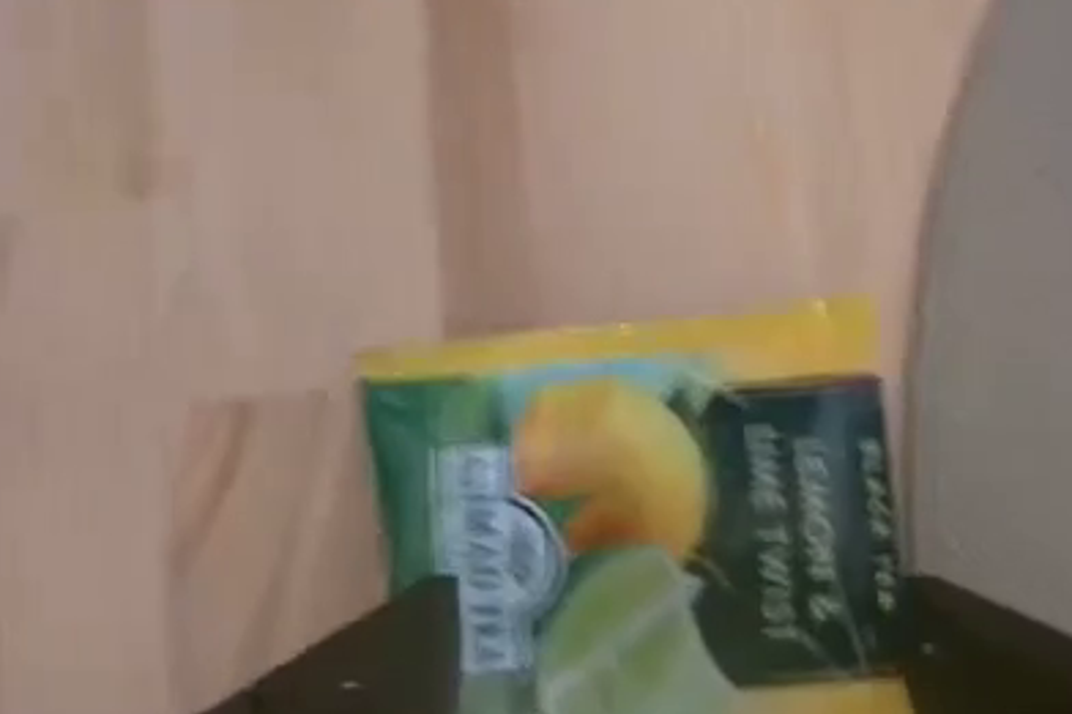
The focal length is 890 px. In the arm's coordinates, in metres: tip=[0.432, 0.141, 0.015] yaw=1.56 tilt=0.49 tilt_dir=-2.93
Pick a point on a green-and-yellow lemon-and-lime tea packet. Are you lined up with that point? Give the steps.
Green-and-yellow lemon-and-lime tea packet: pixel (633, 469)
Going straight down, the gripper lands at: (692, 614)
Offset right in the image ≈ -0.007 m
Offset up in the image ≈ 0.018 m
Image right, in the arm's axes = (cos(yaw), sin(yaw)) = (cos(1.56), sin(1.56)) = (0.011, 1.000)
Image up, in the arm's axes = (-sin(yaw), cos(yaw)) = (-1.000, 0.011)
Move = offset right × image right + offset up × image up = -0.007 × (0.011, 1.000) + 0.018 × (-1.000, 0.011) = (-0.018, -0.007) m
Target = tip + move = (0.432, 0.141) + (-0.018, -0.007) = (0.414, 0.134) m
Distance to move = √((-0.018)² + (-0.007)²) = 0.019 m
Lined up (within 0.02 m)? 0.019 < 0.02, so yes
